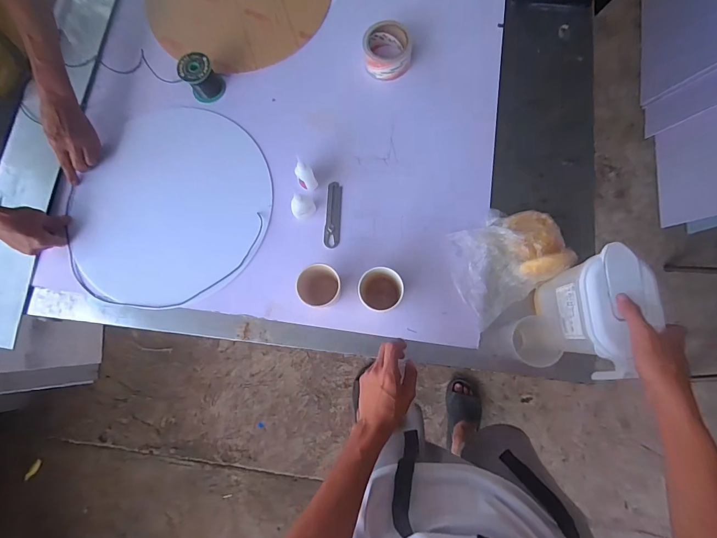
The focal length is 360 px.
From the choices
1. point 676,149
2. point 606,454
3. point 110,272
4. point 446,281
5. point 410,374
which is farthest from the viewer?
point 676,149

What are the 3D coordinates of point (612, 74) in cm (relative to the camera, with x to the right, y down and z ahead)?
(103.8, -79.4, 147.2)

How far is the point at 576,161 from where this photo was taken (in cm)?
70.7

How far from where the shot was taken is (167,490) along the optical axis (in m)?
1.392

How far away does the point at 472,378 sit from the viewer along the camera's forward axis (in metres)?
1.325

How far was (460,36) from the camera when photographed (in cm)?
77.5

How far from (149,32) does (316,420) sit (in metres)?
1.280

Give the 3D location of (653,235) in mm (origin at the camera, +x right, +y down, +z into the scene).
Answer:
(1163, -131, 1422)

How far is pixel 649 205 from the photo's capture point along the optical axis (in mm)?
1457

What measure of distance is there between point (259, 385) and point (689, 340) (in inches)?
67.69

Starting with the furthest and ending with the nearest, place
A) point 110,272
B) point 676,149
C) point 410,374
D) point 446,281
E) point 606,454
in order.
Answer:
1. point 676,149
2. point 606,454
3. point 110,272
4. point 446,281
5. point 410,374

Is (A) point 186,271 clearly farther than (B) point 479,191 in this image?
Yes

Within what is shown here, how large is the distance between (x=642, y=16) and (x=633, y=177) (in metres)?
0.917

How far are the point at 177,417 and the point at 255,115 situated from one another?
1230mm

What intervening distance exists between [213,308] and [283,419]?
33.70 inches

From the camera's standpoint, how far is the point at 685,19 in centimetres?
163.3

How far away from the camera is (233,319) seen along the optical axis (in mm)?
677

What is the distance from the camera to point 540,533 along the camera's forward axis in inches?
16.47

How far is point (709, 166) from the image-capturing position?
1359mm

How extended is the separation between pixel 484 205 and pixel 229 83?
23.27 inches

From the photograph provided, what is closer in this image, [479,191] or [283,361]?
[479,191]

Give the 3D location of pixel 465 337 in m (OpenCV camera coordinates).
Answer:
(0.193, 0.124, 0.648)
